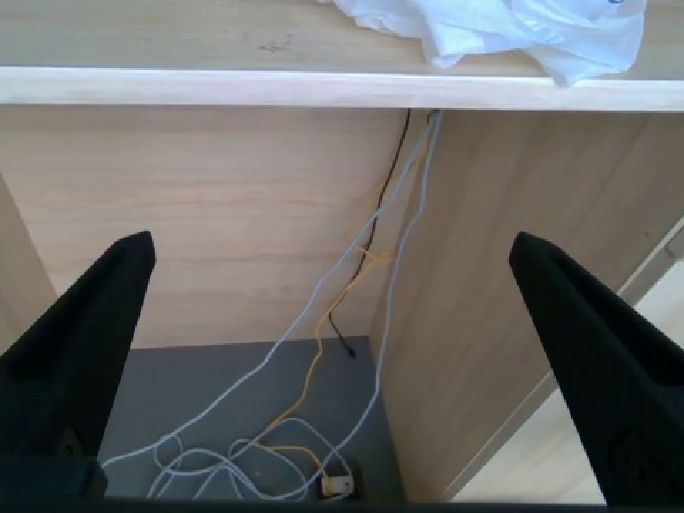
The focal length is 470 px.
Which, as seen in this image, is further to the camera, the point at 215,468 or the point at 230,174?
the point at 215,468

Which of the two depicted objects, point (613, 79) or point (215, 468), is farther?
point (215, 468)

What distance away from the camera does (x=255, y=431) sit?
1039 millimetres

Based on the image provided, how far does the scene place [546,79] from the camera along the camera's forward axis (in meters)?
0.268

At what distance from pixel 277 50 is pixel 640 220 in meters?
0.363

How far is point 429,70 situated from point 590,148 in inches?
11.95

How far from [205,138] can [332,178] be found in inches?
9.13

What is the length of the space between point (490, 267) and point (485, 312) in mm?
69

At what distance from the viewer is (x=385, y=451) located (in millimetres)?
1062

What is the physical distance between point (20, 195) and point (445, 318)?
74.8 cm

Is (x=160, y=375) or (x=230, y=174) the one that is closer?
(x=230, y=174)

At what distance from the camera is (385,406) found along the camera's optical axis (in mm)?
1119

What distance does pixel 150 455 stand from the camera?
974mm

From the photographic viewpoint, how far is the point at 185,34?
0.763 ft

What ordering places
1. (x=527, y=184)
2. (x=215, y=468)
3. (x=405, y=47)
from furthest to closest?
(x=215, y=468), (x=527, y=184), (x=405, y=47)

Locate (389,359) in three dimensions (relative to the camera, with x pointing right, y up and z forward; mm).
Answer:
(101, -235, 1067)

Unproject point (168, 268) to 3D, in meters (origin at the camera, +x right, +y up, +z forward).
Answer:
(-0.361, -0.029, 0.950)

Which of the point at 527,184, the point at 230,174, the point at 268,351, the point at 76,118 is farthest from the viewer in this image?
the point at 268,351

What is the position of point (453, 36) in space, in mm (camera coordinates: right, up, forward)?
(54, 109, 244)

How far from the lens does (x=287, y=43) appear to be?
23.6 centimetres

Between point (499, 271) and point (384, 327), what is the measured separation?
484mm

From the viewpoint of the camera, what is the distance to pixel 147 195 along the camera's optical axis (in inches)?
31.99

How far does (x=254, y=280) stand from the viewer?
1.015m
